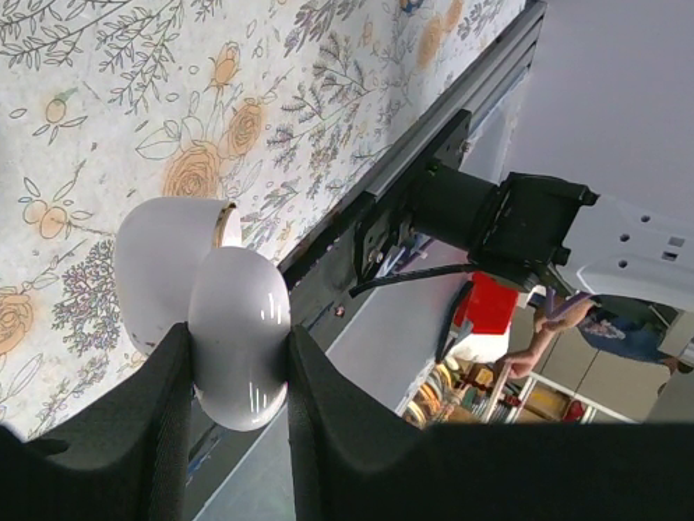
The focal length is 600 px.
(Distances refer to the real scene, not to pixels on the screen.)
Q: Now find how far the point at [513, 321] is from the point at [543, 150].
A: ~36.4 cm
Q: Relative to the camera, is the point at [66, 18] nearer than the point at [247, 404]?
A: no
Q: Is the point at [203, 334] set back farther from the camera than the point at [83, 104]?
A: no
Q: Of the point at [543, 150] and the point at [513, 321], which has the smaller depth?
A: the point at [543, 150]
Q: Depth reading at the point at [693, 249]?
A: ~41.8 cm
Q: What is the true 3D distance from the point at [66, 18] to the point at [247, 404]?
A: ~13.7 cm
